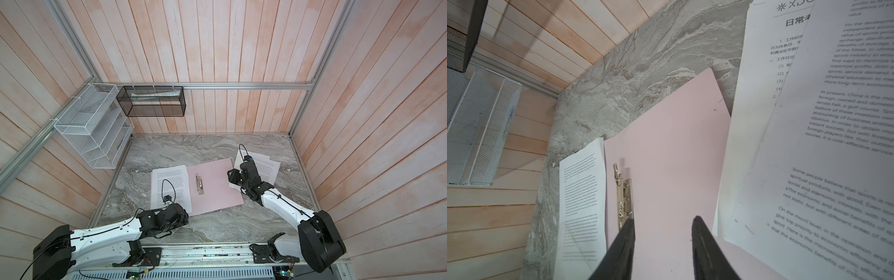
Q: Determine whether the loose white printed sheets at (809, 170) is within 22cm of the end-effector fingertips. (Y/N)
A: Y.
